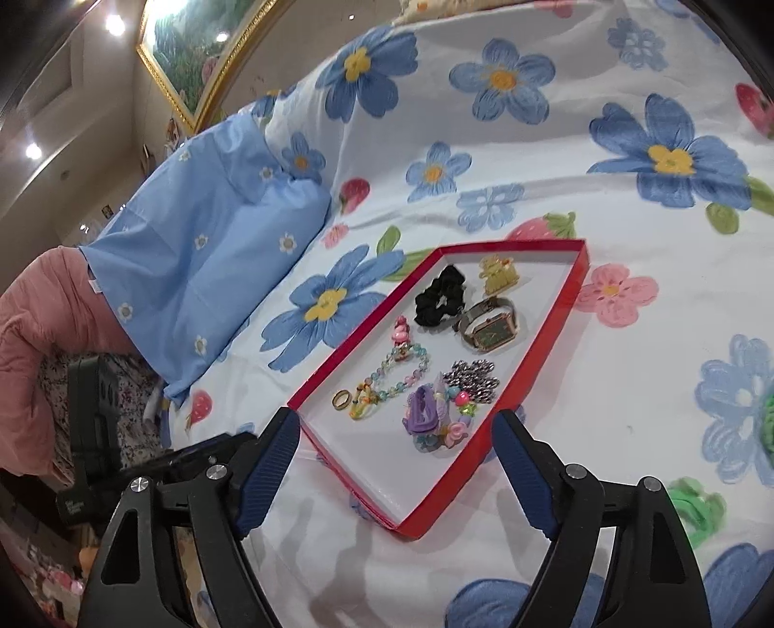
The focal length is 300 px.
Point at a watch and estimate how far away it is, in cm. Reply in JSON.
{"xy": [498, 330], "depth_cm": 23.5}
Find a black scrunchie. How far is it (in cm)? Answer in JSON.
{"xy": [450, 284], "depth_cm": 32.0}
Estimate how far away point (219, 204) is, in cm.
71.9
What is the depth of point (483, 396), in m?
0.21
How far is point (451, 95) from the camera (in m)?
0.39
